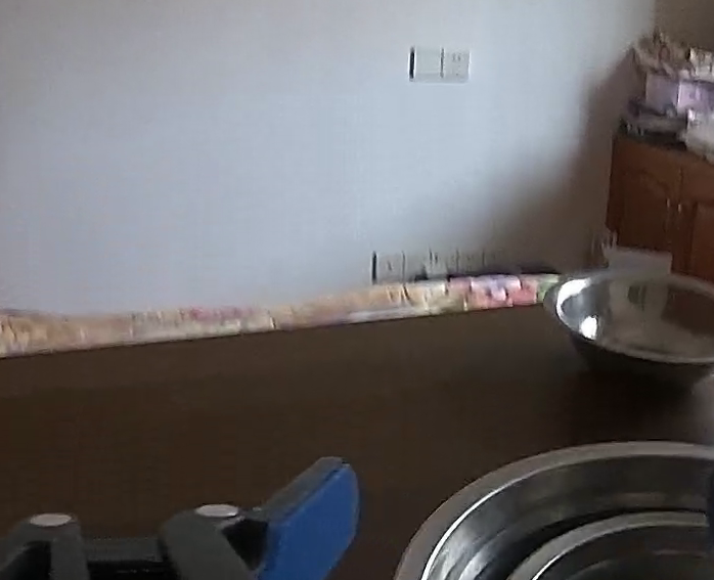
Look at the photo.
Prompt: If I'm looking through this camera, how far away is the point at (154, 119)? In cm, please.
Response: roughly 190.2 cm

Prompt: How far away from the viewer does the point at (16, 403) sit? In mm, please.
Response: roughly 378 mm

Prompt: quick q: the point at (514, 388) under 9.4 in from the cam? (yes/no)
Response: no

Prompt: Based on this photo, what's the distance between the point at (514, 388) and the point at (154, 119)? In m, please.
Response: roughly 1.705 m

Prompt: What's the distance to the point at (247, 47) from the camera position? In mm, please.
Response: roughly 1882 mm

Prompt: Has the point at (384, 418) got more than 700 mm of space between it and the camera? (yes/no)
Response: no

